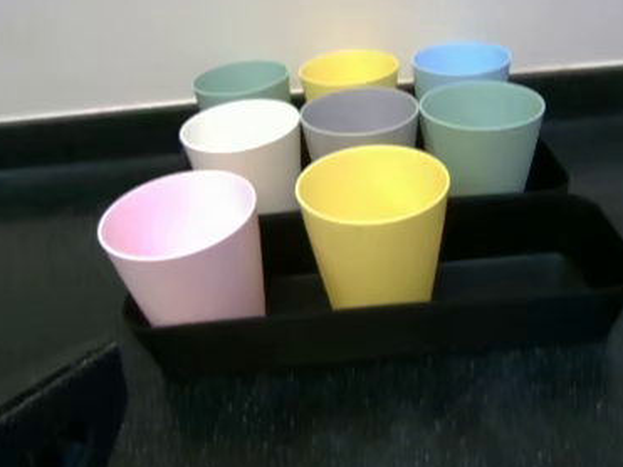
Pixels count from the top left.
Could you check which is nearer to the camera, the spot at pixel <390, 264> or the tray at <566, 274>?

the spot at pixel <390, 264>

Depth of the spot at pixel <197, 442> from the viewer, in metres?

0.278 m

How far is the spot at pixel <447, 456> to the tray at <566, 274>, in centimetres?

15.9 cm

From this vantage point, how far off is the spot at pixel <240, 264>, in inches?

11.6 in

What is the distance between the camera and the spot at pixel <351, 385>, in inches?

11.6 in

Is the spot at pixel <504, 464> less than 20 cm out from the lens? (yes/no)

no

